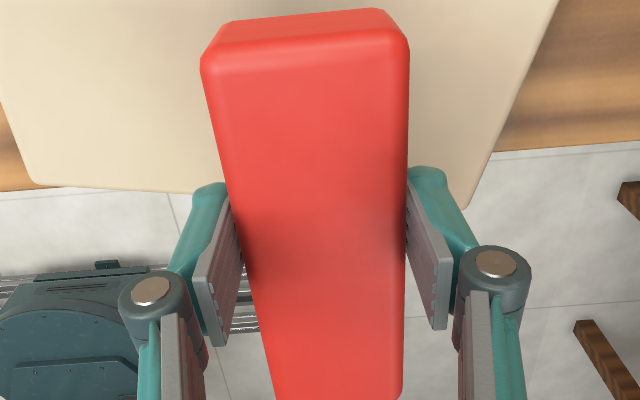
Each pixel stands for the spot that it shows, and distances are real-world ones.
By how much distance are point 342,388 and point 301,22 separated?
0.126 meters

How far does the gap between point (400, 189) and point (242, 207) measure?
1.69 inches

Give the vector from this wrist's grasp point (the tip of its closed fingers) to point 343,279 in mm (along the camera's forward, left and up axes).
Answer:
(2, -7, -15)

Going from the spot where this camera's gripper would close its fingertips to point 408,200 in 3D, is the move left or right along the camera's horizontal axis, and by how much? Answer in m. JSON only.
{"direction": "right", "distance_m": 0.024}

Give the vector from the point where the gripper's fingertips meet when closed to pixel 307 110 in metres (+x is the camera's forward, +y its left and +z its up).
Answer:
(-0.028, 0.004, 0.030)

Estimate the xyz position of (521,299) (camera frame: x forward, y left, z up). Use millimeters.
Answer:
(96, -43, -21)

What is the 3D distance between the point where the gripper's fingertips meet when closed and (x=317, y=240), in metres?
0.007

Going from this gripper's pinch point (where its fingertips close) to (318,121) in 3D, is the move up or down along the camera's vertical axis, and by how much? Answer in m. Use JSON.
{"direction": "up", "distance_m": 0.028}

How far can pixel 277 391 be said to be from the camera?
0.557 feet

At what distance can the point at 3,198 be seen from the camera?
1077mm

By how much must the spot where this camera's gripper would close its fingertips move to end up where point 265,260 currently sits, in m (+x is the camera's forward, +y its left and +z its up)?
(-0.003, 0.017, -0.008)

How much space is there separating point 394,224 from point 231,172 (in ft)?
0.154

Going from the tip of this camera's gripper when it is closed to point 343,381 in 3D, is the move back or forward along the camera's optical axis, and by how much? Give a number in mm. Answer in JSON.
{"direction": "forward", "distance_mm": 29}

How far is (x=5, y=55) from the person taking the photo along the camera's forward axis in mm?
175

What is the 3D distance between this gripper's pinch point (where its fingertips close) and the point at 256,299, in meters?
0.031

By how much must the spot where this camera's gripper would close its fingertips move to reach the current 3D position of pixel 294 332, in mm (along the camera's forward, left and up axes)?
(14, 9, -34)

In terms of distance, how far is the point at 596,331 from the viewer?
1.318 m

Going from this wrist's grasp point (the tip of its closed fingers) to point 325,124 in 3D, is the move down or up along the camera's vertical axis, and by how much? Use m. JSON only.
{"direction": "up", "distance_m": 0.027}

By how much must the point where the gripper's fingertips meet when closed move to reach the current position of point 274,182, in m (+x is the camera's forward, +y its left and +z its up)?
(-0.017, 0.012, 0.014)

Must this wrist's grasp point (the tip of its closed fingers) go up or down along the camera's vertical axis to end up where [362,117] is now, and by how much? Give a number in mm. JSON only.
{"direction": "up", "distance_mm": 29}
